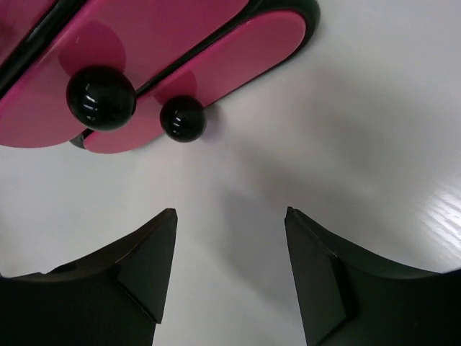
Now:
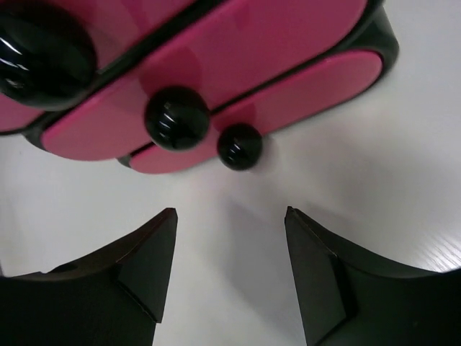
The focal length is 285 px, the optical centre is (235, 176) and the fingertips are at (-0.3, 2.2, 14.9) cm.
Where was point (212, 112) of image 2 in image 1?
[146, 87]
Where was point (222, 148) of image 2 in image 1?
[164, 122]
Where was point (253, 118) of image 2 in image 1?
[195, 89]
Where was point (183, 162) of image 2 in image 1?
[138, 138]
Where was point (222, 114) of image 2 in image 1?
[158, 88]
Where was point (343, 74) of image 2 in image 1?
[271, 35]
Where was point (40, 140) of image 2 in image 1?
out of view
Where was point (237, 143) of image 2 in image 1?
[178, 115]
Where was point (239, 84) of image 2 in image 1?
[164, 57]
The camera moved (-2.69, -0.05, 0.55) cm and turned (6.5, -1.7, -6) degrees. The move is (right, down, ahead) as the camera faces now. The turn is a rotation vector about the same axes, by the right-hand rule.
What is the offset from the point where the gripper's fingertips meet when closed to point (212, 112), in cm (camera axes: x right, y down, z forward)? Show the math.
Match in image 1: (146, 87)
Lens distortion: small
Without the rotation = (146, 87) rotated by (-6.5, 1.7, 6) degrees = (165, 114)
Shift in x = 165 - 212 = -47 px
Pixels from centre = 165 - 235 = -70 px
Depth = (focal length * move right - pixels from centre * move ahead) / shift = (285 * (-2.69) - (-70) * 0.55) / (-47) = (-766.65 - (-38.5)) / (-47) = -728.15 / (-47) = 15.5 cm
Right of the camera = (x - centre x) * depth / focal length = (212 - 235) * 15.5 / 285 = -1.3 cm
Down from the camera = (y - centre y) * depth / focal length = (112 - 176) * 15.5 / 285 = -3.5 cm
Offset = (right, down, depth) - fingertips = (-1.3, -3.5, 15.5) - (-0.3, 2.2, 14.9) = (-1.0, -5.7, 0.6) cm
Is that point where the fingertips would close? no
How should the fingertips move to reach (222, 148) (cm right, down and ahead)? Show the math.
Match in image 1: (164, 122)
Lens distortion: small
Without the rotation = (164, 122) rotated by (-6.5, 1.7, 6) degrees = (178, 149)
Shift in x = 178 - 222 = -44 px
Pixels from centre = 178 - 235 = -57 px
Depth = (focal length * move right - pixels from centre * move ahead) / shift = (285 * (-2.69) - (-57) * 0.55) / (-44) = (-766.65 - (-31.35)) / (-44) = -735.3 / (-44) = 16.7 cm
Right of the camera = (x - centre x) * depth / focal length = (222 - 235) * 16.7 / 285 = -0.8 cm
Down from the camera = (y - centre y) * depth / focal length = (148 - 176) * 16.7 / 285 = -1.6 cm
Offset = (right, down, depth) - fingertips = (-0.8, -1.6, 16.7) - (-0.3, 2.2, 14.9) = (-0.5, -3.8, 1.8) cm
Is that point where the fingertips would close? no
